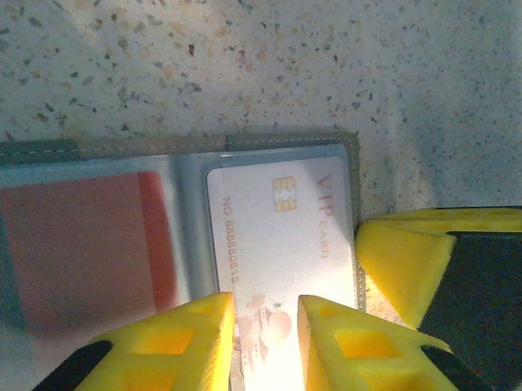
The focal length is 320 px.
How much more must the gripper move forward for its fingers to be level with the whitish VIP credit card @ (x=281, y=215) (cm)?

Around 3 centimeters.

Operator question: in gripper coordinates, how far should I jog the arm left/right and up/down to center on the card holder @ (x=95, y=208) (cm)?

Left 5 centimeters and up 3 centimeters.

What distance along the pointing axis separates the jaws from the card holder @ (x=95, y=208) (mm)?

Around 8 millimeters.

